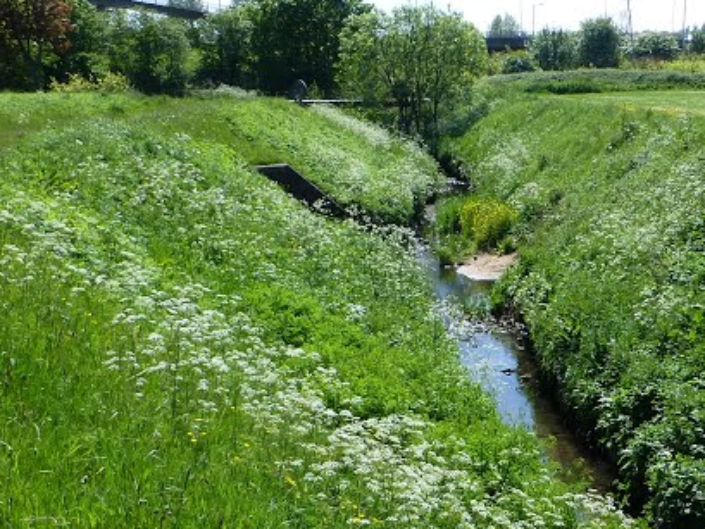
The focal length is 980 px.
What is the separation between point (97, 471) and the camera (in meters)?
6.29

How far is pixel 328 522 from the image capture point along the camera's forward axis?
269 inches

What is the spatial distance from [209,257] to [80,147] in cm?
729

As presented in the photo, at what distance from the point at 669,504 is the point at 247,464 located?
641cm

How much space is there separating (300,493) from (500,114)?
45362mm

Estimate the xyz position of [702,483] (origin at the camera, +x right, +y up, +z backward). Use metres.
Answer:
(4.25, -2.65, -11.37)

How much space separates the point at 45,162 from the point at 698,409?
14.0m

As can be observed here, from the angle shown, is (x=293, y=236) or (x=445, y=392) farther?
(x=293, y=236)

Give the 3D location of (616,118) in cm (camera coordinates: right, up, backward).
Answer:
(933, 510, -3467)

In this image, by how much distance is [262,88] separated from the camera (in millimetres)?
70026

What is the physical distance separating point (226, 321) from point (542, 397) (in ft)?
22.6

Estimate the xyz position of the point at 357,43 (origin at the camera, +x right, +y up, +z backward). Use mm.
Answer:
(415, 11390, -53310)

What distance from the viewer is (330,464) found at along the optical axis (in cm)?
751

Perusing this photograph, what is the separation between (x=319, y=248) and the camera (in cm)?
2091

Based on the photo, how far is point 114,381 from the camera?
8.34 metres

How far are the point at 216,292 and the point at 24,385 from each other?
24.4 feet

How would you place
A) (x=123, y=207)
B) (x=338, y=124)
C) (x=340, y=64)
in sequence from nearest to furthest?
(x=123, y=207), (x=338, y=124), (x=340, y=64)

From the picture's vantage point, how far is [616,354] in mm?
15762

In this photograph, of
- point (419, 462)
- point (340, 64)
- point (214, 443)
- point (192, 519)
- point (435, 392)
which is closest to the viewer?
point (192, 519)

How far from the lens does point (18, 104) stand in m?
37.0

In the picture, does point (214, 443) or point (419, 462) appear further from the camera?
point (419, 462)

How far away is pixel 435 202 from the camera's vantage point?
38.5 metres

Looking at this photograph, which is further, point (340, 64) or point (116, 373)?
point (340, 64)
